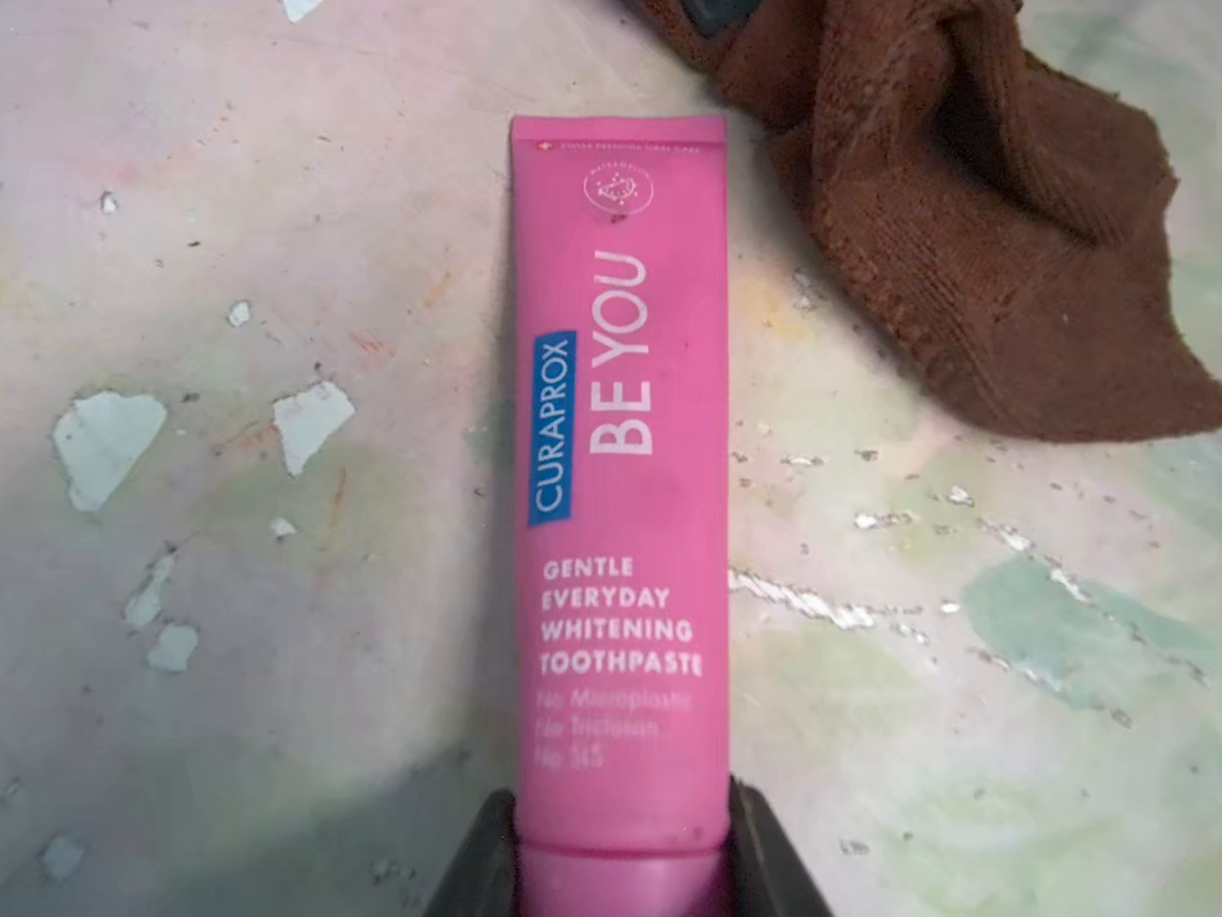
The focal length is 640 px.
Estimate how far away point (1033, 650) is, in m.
0.115
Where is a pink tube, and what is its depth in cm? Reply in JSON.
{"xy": [618, 184], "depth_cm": 12.2}
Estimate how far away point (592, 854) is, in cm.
7.9
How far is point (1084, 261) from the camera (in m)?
0.130
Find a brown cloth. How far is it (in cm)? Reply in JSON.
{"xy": [978, 184], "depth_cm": 13.1}
